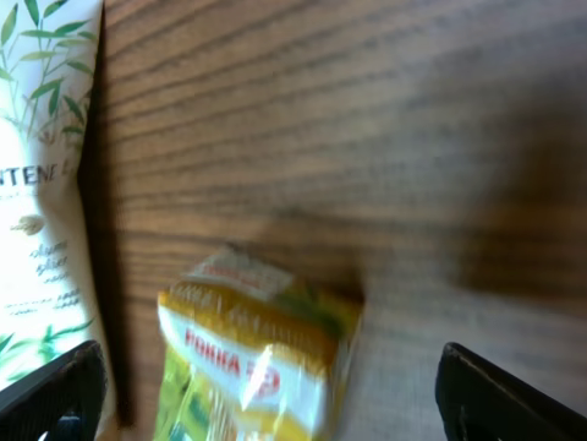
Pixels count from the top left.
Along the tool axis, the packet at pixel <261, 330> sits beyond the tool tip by 1.2cm.
